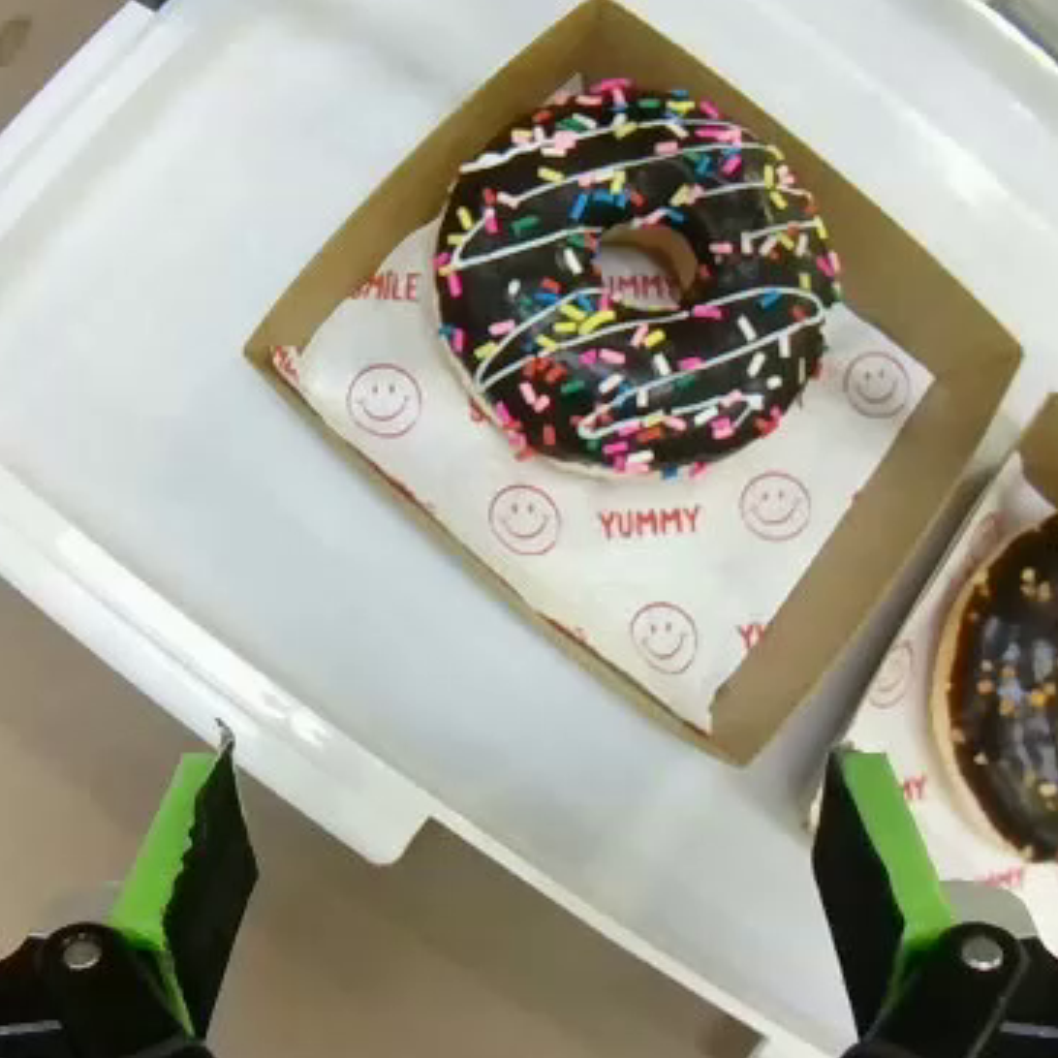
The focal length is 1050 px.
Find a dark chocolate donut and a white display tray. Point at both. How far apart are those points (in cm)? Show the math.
Dark chocolate donut: pixel (603, 382), depth ≈ 22.0 cm
White display tray: pixel (65, 402), depth ≈ 23.3 cm
Offset across the image ≈ 12.5 cm
Depth offset = 23.3 - 22.0 = 1.3 cm
Total distance = √(offset across the image² + depth offset²) = √(12.5² + 1.3²) = 12.6 cm
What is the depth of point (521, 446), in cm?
23.5
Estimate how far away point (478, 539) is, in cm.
23.9
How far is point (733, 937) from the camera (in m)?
0.237
